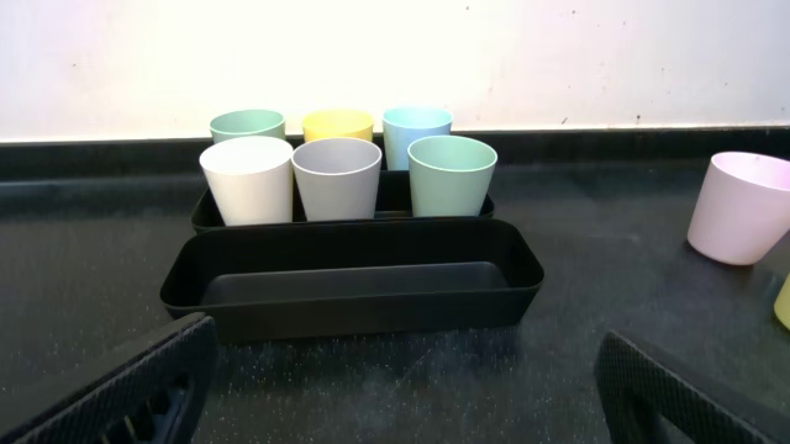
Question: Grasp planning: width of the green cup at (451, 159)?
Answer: 6.7 centimeters

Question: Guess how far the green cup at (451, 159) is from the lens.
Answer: 37.1 centimeters

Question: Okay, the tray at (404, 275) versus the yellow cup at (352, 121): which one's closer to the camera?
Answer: the tray

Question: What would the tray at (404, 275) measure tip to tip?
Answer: 26.1 centimeters

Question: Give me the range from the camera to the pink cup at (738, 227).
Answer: 33.8 centimeters

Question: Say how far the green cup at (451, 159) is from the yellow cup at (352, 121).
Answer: 12.3 centimeters

